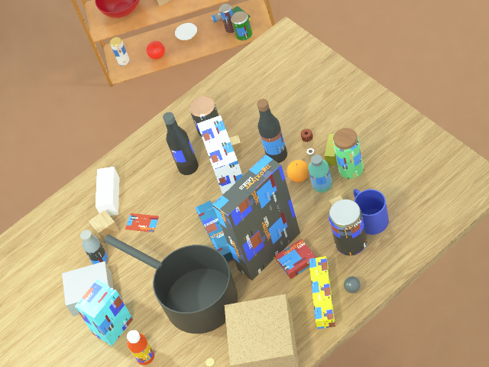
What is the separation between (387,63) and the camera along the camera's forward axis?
4387 mm

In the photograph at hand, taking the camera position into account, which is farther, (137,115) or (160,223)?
(137,115)

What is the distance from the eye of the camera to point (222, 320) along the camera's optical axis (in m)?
2.726

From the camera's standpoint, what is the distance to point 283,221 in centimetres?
275.7

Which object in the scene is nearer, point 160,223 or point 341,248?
point 341,248

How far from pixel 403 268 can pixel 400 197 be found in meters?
0.220

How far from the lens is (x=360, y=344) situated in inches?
144.97

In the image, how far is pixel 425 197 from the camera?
111.94 inches

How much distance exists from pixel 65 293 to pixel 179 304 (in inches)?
11.89

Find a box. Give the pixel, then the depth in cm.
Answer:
[295, 258], 277.8 cm

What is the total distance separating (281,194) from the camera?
2.680 m

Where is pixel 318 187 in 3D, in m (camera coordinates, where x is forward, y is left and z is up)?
(2.900, -0.202, -0.011)

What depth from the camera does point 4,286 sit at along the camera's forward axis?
9.648 feet

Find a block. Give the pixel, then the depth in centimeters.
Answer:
[108,190], 299.1 centimeters

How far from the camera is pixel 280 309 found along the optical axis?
2.626 meters

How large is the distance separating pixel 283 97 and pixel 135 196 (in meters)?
0.523

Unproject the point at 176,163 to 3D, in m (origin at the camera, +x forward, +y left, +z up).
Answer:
(3.008, 0.190, 0.057)

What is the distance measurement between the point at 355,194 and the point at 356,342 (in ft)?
3.304

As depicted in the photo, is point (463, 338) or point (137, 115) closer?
point (463, 338)
